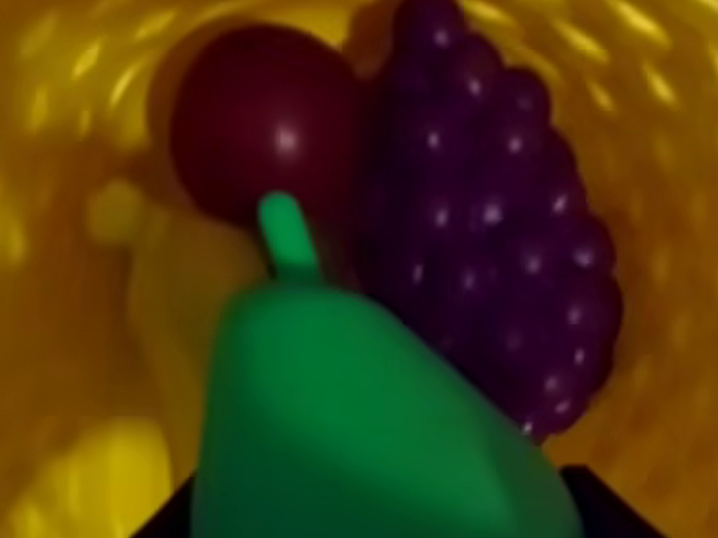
**camera to the grapes at pixel (484, 252) distance pls
Answer in centimetres. Round it. Leave out the unit.**
17

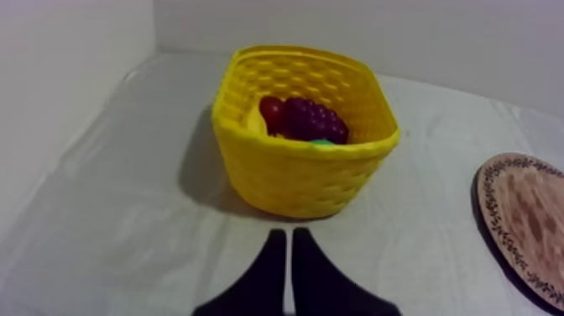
**camera to the yellow basket at pixel (302, 178) distance pls
Answer in centimetres. Round it. Leave out the unit.**
31

